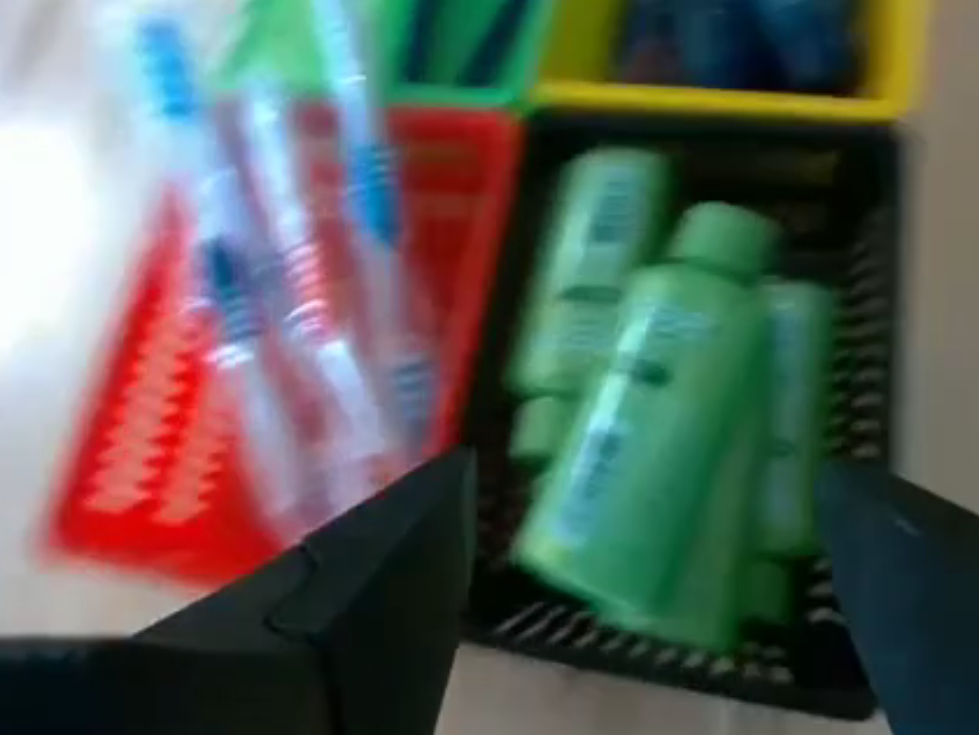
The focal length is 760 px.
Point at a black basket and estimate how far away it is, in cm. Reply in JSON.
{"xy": [812, 173], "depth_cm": 23.4}
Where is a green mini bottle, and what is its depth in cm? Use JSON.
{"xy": [614, 514], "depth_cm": 18.6}
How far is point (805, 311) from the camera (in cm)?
22.3
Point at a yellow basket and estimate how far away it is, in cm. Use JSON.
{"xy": [574, 87], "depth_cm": 24.3}
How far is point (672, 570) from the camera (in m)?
0.192
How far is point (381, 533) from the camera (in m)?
0.078
